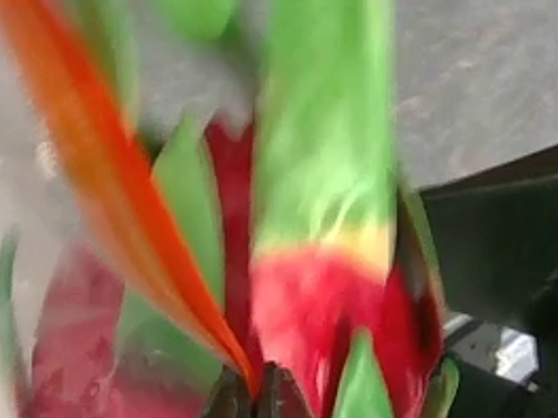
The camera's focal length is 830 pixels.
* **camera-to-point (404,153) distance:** 19.8 inches
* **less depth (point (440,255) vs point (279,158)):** Point (279,158)
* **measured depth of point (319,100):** 6.3 inches
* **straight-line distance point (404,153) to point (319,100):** 13.7 inches
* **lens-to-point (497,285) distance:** 9.0 inches
